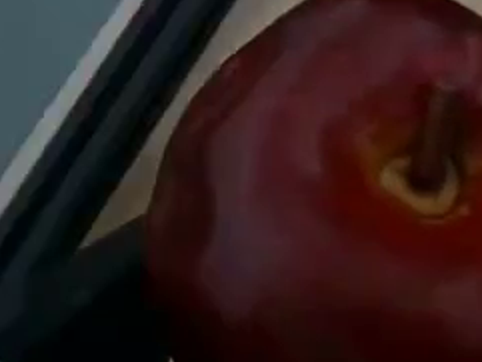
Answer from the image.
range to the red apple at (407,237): 0.067 m
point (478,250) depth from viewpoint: 0.065 m
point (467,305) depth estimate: 0.064 m
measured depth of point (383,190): 0.069 m
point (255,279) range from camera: 0.070 m
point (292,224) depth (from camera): 0.069 m
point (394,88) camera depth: 0.072 m
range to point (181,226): 0.079 m
